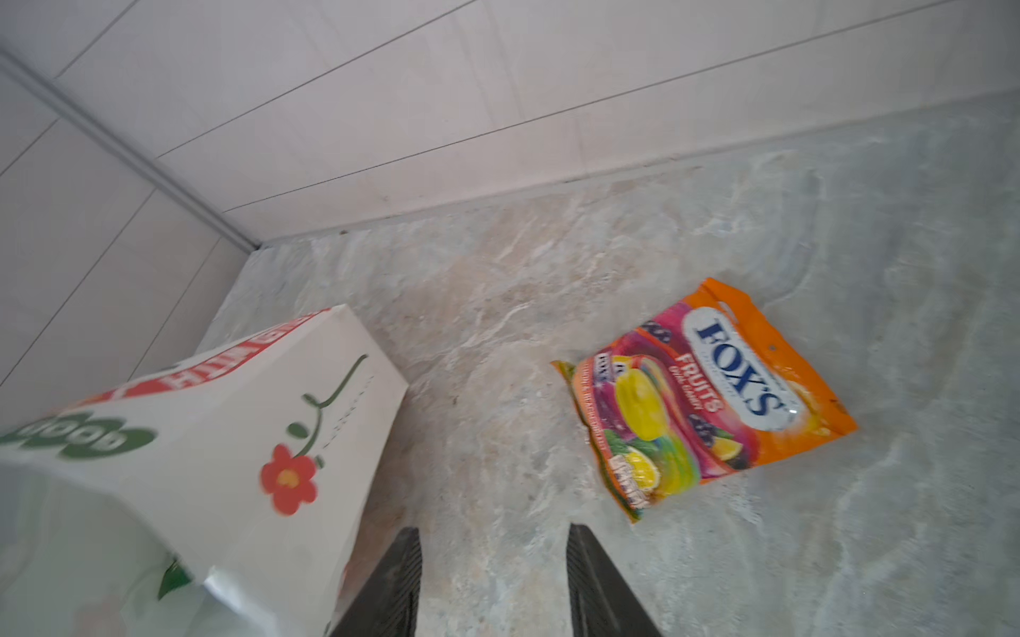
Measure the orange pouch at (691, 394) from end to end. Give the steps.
Actual span ≈ 16.0 cm
Endpoints: (590, 439), (793, 349)
Span in the image = √((793 - 590)² + (439 - 349)²) = 222 px
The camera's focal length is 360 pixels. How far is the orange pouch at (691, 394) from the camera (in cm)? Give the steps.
Depth = focal length × actual span / span in the image = 360 × 16.0 / 222 = 25.9 cm
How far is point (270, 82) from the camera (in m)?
0.461
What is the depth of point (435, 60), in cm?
39.4
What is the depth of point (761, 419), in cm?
24.7
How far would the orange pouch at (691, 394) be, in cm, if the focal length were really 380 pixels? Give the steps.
Depth = focal length × actual span / span in the image = 380 × 16.0 / 222 = 27.4 cm
